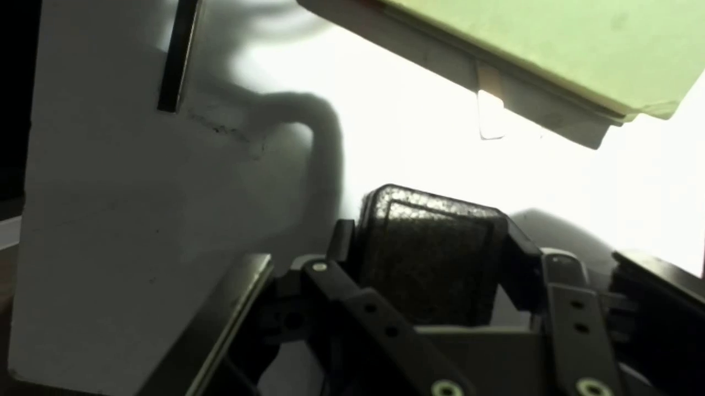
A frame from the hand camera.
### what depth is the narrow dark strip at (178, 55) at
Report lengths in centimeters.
Estimated at 18.7 centimeters.

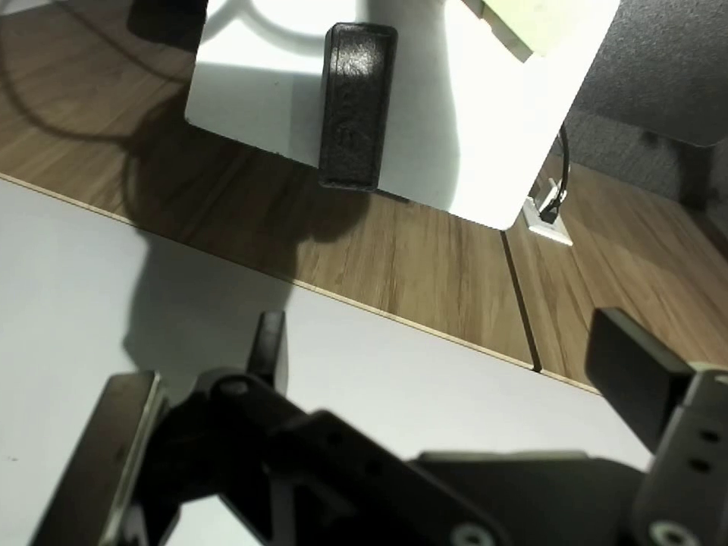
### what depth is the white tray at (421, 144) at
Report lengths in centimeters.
Estimated at 46.8 centimeters.

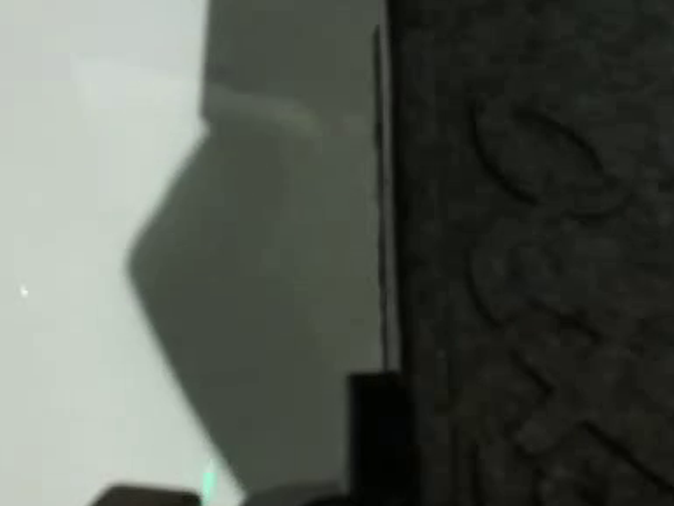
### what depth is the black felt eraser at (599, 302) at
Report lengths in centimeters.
Estimated at 15.3 centimeters.

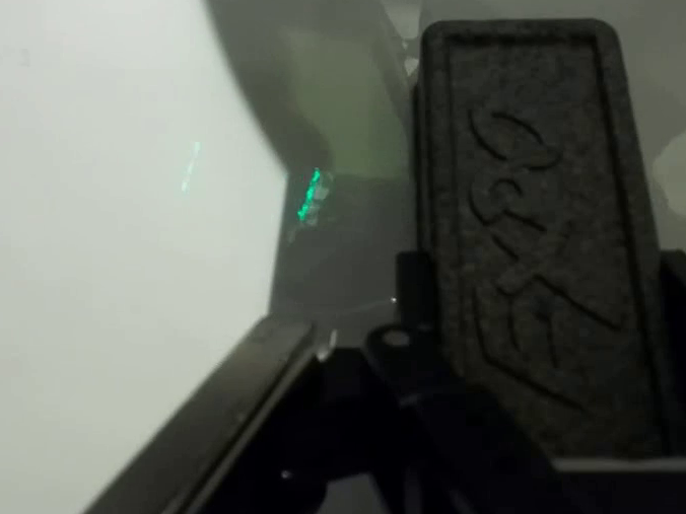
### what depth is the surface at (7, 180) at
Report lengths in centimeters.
Estimated at 19.8 centimeters.

